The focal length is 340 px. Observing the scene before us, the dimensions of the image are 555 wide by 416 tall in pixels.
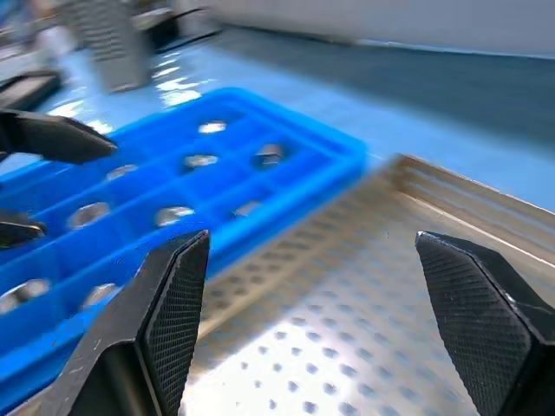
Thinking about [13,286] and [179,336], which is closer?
[179,336]

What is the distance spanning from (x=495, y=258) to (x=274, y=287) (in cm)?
17.6

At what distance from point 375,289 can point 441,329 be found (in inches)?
5.74

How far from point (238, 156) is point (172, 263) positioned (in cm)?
25.3

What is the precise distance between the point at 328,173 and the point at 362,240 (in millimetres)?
59

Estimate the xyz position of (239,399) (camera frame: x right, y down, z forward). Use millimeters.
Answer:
(-19, 106, 189)

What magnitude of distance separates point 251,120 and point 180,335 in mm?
311

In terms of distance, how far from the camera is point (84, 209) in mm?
302

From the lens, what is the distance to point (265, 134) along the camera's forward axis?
0.340 metres

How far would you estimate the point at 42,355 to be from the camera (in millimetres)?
165

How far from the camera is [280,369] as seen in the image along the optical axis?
7.85 inches

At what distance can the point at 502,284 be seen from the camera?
0.223 feet

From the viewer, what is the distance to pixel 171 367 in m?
0.069

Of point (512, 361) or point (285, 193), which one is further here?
point (285, 193)

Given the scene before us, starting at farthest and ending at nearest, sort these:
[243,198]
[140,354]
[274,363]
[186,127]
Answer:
[186,127]
[243,198]
[274,363]
[140,354]

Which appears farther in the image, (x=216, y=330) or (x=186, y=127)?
(x=186, y=127)

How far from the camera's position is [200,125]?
38.8cm

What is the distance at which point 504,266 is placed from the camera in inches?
2.89

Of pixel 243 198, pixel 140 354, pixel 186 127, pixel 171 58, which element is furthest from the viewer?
pixel 171 58

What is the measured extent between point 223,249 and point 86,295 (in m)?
0.103

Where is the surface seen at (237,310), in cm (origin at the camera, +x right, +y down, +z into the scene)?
(-2.4, 6.7, 22.9)

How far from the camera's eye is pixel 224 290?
8.71 inches

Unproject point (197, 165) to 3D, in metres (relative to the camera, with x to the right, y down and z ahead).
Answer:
(-0.074, -0.043, 0.329)
